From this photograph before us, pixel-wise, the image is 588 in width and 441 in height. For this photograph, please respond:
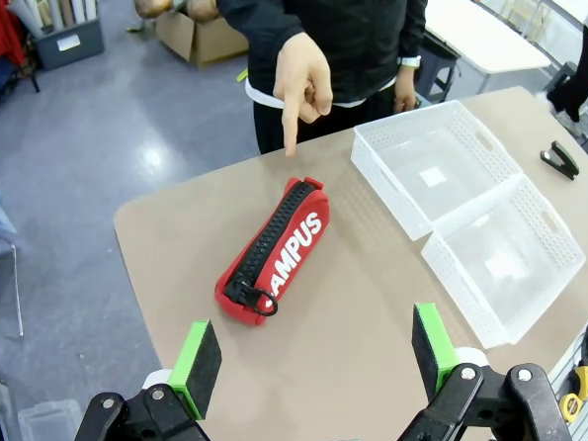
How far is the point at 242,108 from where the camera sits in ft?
6.554

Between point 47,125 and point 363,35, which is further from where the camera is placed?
point 47,125

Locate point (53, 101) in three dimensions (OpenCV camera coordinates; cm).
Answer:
(-159.1, -79.1, 191.4)

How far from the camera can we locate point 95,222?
150.3 centimetres

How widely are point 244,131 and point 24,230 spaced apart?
1.287 m

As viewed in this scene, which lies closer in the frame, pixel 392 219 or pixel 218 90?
pixel 392 219

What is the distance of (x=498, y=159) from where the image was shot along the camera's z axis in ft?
2.100

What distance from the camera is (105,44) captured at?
91.11 inches

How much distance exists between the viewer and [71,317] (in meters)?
1.249

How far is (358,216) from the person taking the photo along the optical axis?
0.585 metres

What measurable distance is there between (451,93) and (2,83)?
304.9 centimetres

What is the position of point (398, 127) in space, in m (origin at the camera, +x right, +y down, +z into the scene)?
(0.198, -0.176, 0.644)

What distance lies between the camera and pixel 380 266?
0.541 m

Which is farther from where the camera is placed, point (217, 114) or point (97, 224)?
point (217, 114)

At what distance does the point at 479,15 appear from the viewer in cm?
125.2

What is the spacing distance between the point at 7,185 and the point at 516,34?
268.1cm

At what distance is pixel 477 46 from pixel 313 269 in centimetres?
105.1
